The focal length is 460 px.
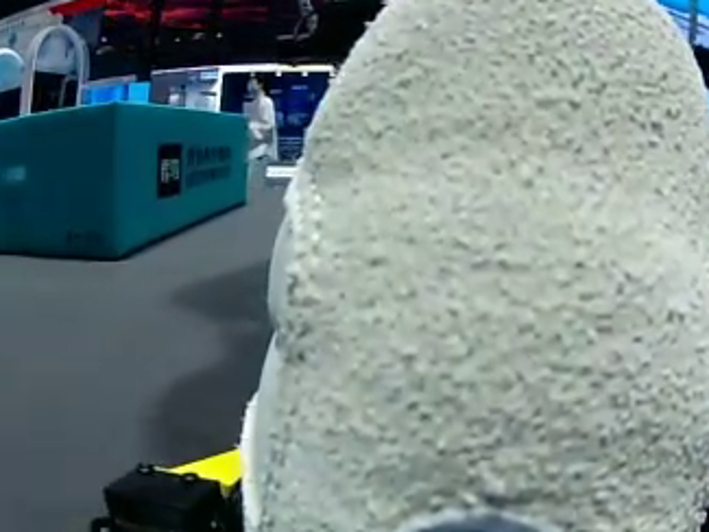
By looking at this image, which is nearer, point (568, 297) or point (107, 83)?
point (568, 297)

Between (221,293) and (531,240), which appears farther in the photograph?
(221,293)

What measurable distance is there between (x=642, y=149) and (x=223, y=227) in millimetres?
535

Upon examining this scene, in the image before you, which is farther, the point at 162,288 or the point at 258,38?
the point at 258,38

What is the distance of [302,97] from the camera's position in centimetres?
517.7

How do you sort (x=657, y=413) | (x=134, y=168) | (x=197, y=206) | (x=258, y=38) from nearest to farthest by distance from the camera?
1. (x=657, y=413)
2. (x=134, y=168)
3. (x=197, y=206)
4. (x=258, y=38)

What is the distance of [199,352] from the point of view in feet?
0.752

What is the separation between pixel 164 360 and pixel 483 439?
207 millimetres

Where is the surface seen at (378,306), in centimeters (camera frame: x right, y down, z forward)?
(0.3, 0.4, 5.2)

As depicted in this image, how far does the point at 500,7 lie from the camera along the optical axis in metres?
0.052

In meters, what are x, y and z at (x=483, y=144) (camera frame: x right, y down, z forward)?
(0.015, -0.014, 0.052)

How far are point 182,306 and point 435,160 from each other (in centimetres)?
27.2

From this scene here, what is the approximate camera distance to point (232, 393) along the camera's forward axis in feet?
0.631

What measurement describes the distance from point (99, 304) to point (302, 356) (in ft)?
0.953

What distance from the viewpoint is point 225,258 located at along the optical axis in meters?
0.408

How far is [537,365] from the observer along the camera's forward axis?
4.6 cm

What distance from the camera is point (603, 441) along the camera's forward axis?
0.043 m

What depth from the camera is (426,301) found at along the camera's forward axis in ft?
0.164

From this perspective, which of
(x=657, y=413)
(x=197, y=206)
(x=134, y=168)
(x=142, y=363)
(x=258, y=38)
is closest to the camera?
(x=657, y=413)

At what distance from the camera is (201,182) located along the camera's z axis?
0.555 m

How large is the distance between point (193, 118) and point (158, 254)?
18.0 cm

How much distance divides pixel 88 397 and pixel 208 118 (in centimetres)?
44.6

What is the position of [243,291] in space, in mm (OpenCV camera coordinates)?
(-80, 17, 325)
